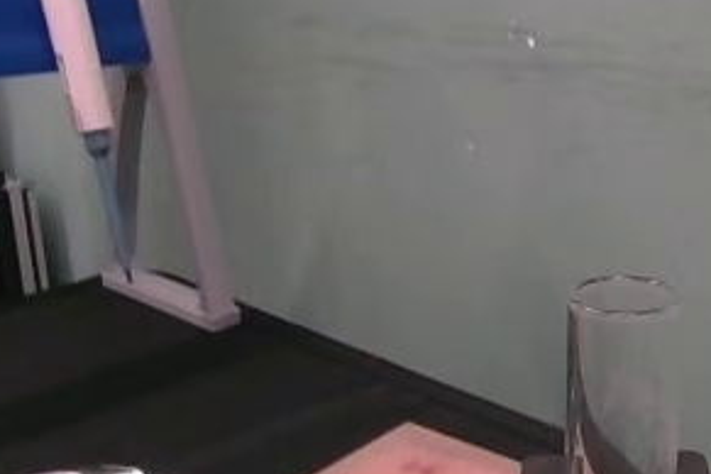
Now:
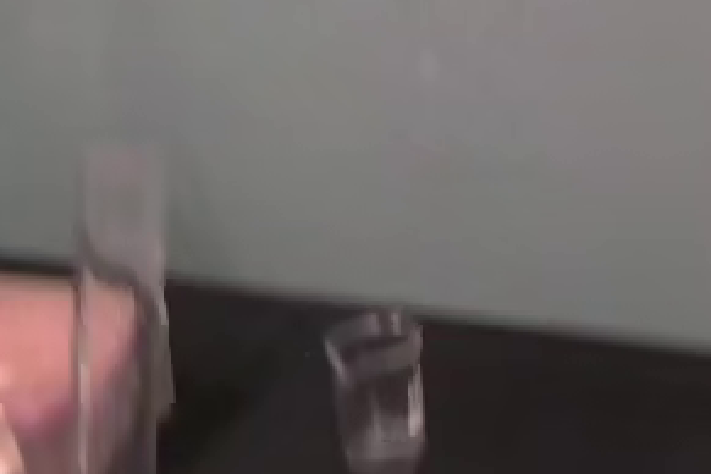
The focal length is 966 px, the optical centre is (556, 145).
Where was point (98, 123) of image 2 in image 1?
[508, 246]
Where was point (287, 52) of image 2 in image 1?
[697, 203]
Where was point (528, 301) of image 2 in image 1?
out of view
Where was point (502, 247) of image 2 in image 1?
out of view
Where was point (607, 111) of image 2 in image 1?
out of view
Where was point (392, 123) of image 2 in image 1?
out of view
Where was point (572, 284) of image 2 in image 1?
out of view
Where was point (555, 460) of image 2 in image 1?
out of view
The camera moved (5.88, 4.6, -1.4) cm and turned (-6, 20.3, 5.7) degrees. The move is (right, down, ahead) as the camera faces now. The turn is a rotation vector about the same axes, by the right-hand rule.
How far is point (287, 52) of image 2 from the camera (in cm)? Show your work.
Same point in image 1: (697, 203)
Lens distortion: small
Corrected for the turn = (697, 203) rotated by (6, -20.3, -5.7) degrees = (351, 104)
Parallax in x = 351 - 287 = 64 px
Pixels from centre = 351 - 556 = -205 px
Depth = (focal length * move right - pixels from centre * move ahead) / parallax = (966 * 5.88 - (-205) * (-1.4)) / 64 = (5680.08 - 287) / 64 = 5393.08 / 64 = 84.3 cm
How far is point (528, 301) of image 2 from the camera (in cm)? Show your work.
Same point in image 1: out of view, so can't triangulate
Depth ~ 83.8 cm
